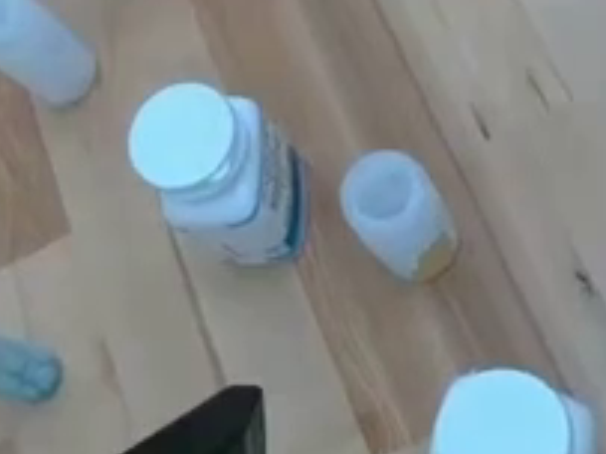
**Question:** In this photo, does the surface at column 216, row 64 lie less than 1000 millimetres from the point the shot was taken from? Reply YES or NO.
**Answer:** YES

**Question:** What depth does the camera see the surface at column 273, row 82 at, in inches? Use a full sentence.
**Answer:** The camera is separated from the surface at column 273, row 82 by 17.0 inches.

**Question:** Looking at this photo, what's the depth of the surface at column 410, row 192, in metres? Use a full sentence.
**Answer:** In camera coordinates, the surface at column 410, row 192 has a depth of 0.332 metres.

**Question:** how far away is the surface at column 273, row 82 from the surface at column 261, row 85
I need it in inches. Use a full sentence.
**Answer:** The segment joining the surface at column 261, row 85 and the surface at column 273, row 82 has a length of 0.2 inches.

